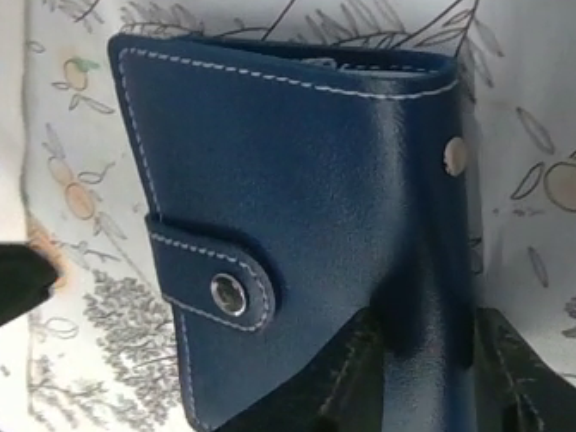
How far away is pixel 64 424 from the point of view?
0.315 metres

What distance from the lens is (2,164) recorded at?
24.2 cm

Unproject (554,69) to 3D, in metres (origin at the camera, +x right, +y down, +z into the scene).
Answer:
(0.043, -0.024, 0.114)

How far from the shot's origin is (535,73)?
11.7 centimetres

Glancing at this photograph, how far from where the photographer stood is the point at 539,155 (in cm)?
12.3

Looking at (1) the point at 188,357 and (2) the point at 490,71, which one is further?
(1) the point at 188,357

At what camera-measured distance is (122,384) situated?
0.872 feet

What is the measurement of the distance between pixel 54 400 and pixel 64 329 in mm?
50

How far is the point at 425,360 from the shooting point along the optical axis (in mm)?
141

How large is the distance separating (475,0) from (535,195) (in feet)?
0.115

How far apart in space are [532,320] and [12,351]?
23.0cm

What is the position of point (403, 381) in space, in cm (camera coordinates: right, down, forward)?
(2.3, 3.3, 14.7)

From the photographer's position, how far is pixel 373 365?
0.122m

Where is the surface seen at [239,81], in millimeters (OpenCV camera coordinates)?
(-8, -24, 140)

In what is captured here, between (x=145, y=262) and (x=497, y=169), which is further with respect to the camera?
(x=145, y=262)

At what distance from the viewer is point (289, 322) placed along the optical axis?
6.29 inches

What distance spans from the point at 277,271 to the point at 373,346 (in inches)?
1.48

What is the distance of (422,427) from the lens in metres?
0.149

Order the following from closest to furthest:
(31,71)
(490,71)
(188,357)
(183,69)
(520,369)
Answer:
1. (520,369)
2. (490,71)
3. (183,69)
4. (188,357)
5. (31,71)

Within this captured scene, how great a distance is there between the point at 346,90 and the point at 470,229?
38 mm

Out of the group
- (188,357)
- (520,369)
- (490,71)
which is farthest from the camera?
(188,357)

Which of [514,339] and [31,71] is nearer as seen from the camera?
[514,339]

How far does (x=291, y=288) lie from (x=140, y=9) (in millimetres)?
71
